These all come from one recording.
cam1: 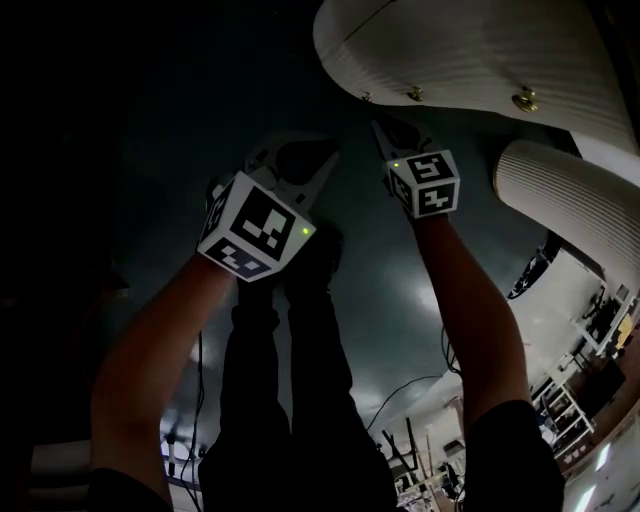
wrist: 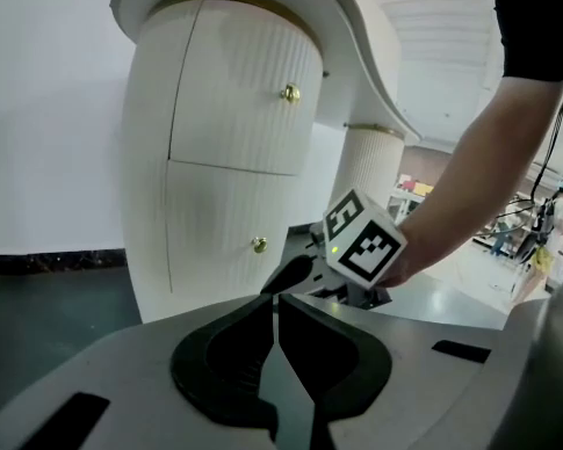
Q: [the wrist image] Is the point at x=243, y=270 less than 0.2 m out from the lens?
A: No.
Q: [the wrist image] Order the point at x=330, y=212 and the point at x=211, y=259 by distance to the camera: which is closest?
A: The point at x=330, y=212 sits closer.
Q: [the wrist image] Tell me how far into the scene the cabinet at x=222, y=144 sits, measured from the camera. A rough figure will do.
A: 0.21 m from the camera.
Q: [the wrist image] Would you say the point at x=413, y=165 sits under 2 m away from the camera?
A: No.
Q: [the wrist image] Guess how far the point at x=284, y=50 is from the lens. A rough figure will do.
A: The camera is 0.18 m from the point at x=284, y=50.
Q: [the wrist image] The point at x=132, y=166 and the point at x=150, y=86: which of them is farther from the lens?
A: Farther: the point at x=132, y=166
